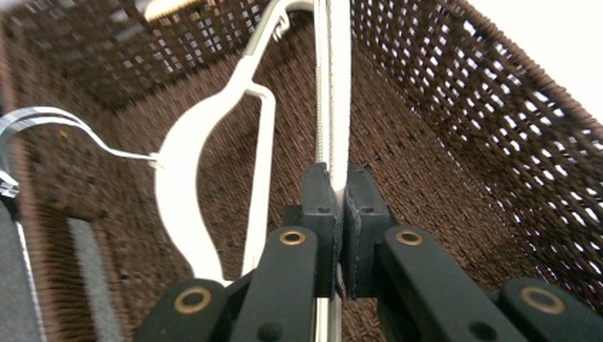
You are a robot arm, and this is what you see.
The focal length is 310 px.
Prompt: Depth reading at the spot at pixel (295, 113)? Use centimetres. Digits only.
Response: 29.4

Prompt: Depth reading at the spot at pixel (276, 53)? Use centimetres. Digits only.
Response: 32.1

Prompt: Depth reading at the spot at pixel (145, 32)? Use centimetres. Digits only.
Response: 26.6

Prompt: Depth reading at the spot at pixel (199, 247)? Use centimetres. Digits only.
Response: 20.7

